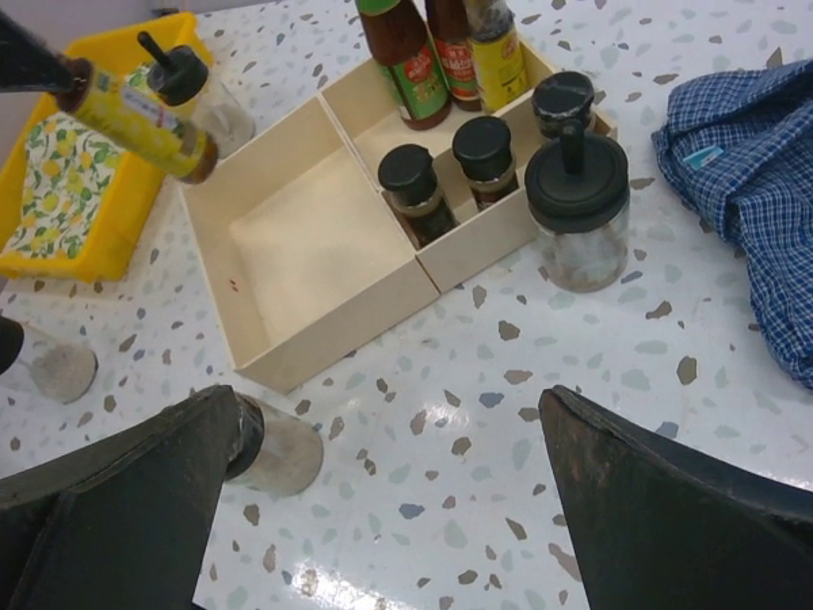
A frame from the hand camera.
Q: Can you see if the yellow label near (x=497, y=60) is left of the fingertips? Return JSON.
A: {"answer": false}
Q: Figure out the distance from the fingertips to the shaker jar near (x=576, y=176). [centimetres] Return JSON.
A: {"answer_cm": 24.0}
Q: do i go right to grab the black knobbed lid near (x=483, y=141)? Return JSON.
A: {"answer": true}
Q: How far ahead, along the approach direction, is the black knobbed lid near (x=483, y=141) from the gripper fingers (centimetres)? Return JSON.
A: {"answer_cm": 25.2}
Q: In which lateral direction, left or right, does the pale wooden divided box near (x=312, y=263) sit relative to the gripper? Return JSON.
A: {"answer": "left"}
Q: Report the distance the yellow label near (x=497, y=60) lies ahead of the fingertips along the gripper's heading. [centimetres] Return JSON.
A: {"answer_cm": 34.9}
